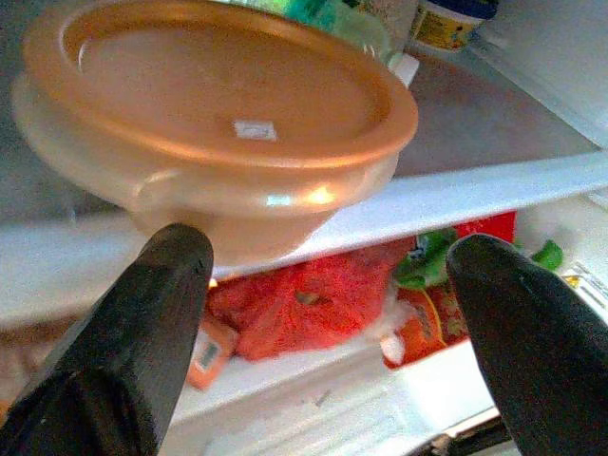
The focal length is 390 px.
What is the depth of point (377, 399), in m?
0.65
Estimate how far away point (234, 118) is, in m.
0.12
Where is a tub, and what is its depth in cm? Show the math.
Pixel: (219, 123)
Opposite edges: (23, 40), (371, 193)
Span in the image = sqrt((371 - 23)**2 + (193 - 40)**2) = 380 px
Physical span ~ 10.6 cm
Distance from the camera = focal length * physical span / span in the image = 390 * 10.6 / 380 = 10.9 cm
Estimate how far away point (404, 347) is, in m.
0.37
